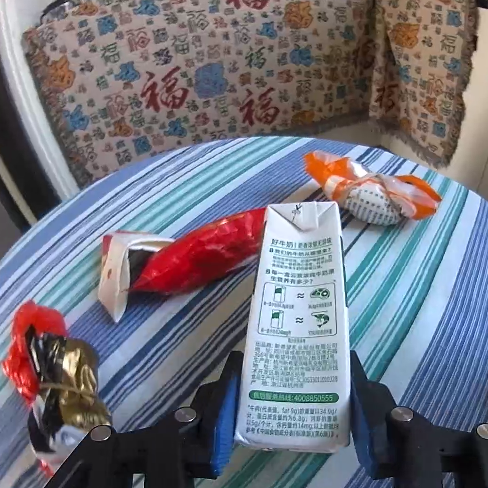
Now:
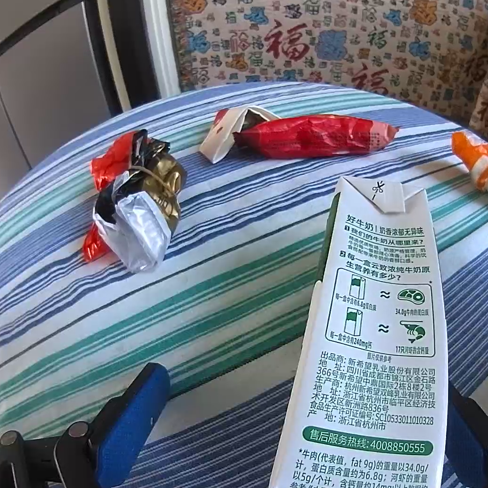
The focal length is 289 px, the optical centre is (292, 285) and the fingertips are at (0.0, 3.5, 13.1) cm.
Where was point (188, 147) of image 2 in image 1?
[88, 292]
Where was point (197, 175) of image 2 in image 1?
[107, 340]
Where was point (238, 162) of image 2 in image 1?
[141, 310]
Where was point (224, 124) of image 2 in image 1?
[112, 265]
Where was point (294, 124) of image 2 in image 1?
[185, 251]
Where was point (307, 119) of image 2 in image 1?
[197, 239]
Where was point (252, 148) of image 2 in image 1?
[149, 292]
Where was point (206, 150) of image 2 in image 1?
[105, 300]
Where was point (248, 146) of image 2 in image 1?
[144, 291]
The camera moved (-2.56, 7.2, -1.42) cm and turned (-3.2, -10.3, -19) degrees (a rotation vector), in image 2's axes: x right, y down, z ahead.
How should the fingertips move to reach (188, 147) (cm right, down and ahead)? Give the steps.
In image 1: (88, 292)
Lens distortion: too large to triangulate
Depth by eye: about 22.7 cm
Right of the camera: about -9.4 cm
Down from the camera: about -12.4 cm
From the fingertips = (right, down, depth) - fingertips = (-9.4, -12.4, 22.7) - (0.0, 3.5, 13.1) = (-9.4, -15.9, 9.6) cm
Between the fingers? no
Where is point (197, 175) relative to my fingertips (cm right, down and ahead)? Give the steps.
In image 1: (107, 340)
Lens distortion: too large to triangulate
Depth by eye: about 19.6 cm
Right of the camera: about -7.1 cm
Down from the camera: about -8.1 cm
From the fingertips = (right, down, depth) - fingertips = (-7.1, -8.1, 19.6) - (0.0, 3.5, 13.1) = (-7.1, -11.6, 6.5) cm
Between the fingers? no
